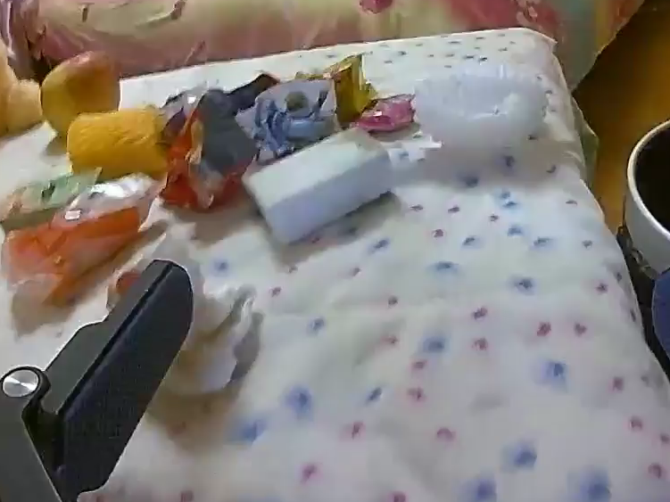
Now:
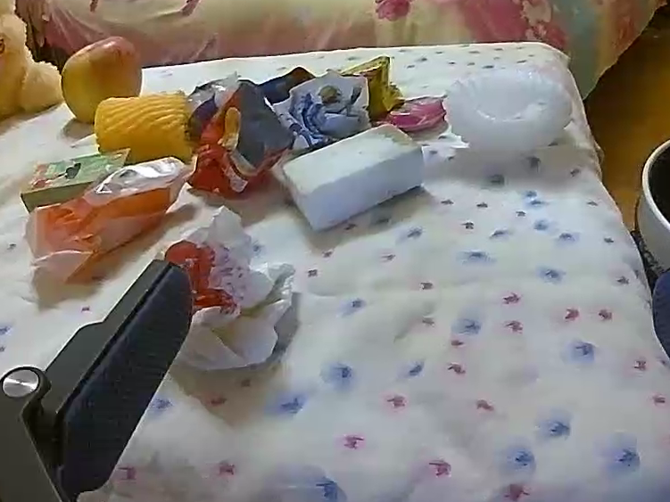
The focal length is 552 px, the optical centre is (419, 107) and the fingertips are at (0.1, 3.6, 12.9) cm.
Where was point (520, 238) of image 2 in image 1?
[492, 245]
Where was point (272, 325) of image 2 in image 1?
[231, 349]
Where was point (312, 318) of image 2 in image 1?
[274, 340]
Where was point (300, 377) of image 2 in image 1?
[259, 404]
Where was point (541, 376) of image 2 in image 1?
[509, 400]
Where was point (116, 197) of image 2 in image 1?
[83, 220]
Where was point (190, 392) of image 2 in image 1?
[156, 417]
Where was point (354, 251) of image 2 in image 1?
[319, 267]
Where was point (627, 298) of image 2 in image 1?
[604, 308]
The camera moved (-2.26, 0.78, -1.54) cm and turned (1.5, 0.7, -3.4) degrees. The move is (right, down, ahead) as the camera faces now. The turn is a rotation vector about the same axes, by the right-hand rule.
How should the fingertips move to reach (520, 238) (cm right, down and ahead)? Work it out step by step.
Same point in image 1: (492, 245)
Lens distortion: small
Without the rotation = (492, 245) rotated by (-1.5, -0.7, 3.4) degrees = (477, 264)
Disparity in x = 477 - 520 = -43 px
Pixels from centre = 477 - 419 = 58 px
Depth = (focal length · move right - pixels from centre · move ahead) / disparity = (552 · (-2.26) - 58 · (-1.54)) / (-43) = (-1247.52 - (-89.32)) / (-43) = -1158.2 / (-43) = 26.9 cm
Right of the camera ≈ 5.1 cm
Down from the camera ≈ 6.6 cm
Offset = (right, down, depth) - fingertips = (5.1, 6.6, 26.9) - (0.1, 3.6, 12.9) = (5.0, 3.0, 14.0) cm
If I closed now, would that point be between the fingertips? no
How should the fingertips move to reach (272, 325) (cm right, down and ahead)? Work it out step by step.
Same point in image 1: (231, 349)
Lens distortion: too large to triangulate
Estimated depth ≈ 21.1 cm
Right of the camera ≈ -6.1 cm
Down from the camera ≈ 9.1 cm
Offset = (right, down, depth) - fingertips = (-6.1, 9.1, 21.1) - (0.1, 3.6, 12.9) = (-6.2, 5.5, 8.2) cm
If I closed now, would that point be between the fingertips? no
